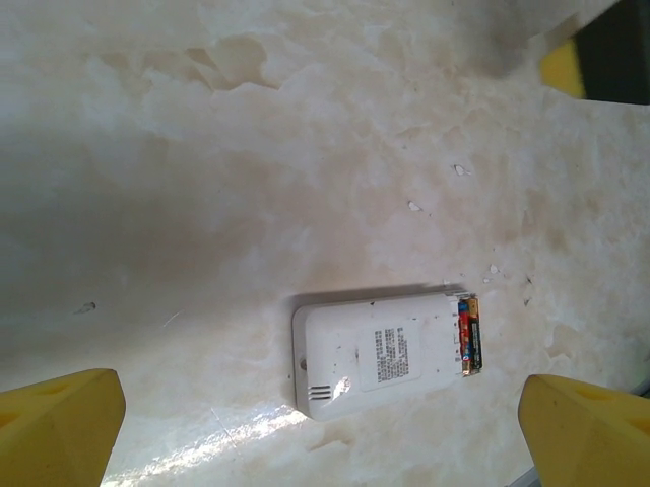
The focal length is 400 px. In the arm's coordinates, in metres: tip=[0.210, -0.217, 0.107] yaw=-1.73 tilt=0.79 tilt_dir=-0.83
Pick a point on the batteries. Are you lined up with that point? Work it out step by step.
Batteries: pixel (469, 336)
Spot straight below the gripper: (205, 348)
Error right in the picture ≈ 0.152 m
Error up in the picture ≈ 0.001 m
Picture right, in the arm's axes = (cos(yaw), sin(yaw)) = (cos(-1.73), sin(-1.73)) = (-0.159, -0.987)
Picture up, in the arm's axes = (-sin(yaw), cos(yaw)) = (0.987, -0.159)
Move = error right × picture right + error up × picture up = 0.152 × (-0.159, -0.987) + 0.001 × (0.987, -0.159) = (-0.023, -0.150) m
Target = tip + move = (0.210, -0.217) + (-0.023, -0.150) = (0.187, -0.367) m
Distance to move = √((-0.023)² + (-0.150)²) = 0.152 m
Lined up (within 0.02 m)? 0.152 ≥ 0.02, so no
